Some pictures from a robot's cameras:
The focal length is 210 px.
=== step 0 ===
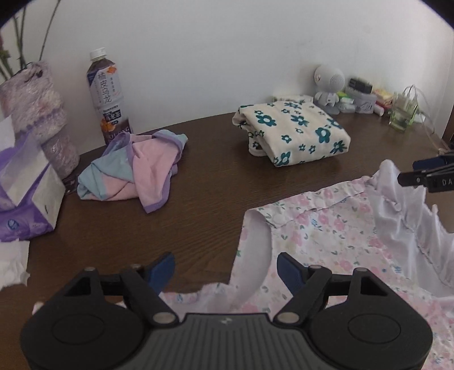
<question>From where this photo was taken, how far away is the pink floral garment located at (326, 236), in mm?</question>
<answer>227 millimetres</answer>
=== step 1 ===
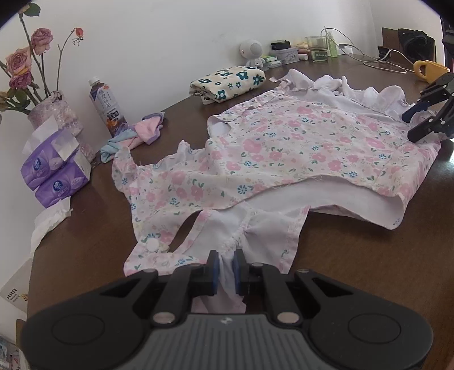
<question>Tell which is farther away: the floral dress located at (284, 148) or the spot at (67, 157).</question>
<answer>the spot at (67, 157)</answer>
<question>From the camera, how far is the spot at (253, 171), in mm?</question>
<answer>232 millimetres</answer>
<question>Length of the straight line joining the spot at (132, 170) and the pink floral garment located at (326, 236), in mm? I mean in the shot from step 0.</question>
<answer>275 millimetres</answer>
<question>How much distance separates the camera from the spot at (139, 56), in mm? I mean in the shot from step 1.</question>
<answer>490 millimetres</answer>
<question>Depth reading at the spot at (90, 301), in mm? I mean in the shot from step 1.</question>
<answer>60 millimetres</answer>
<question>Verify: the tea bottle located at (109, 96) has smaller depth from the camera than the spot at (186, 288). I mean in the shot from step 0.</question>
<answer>no</answer>
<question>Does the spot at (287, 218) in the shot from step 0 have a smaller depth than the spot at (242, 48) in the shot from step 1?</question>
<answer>yes</answer>
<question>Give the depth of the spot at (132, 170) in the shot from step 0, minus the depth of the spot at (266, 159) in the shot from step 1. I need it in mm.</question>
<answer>38 millimetres</answer>
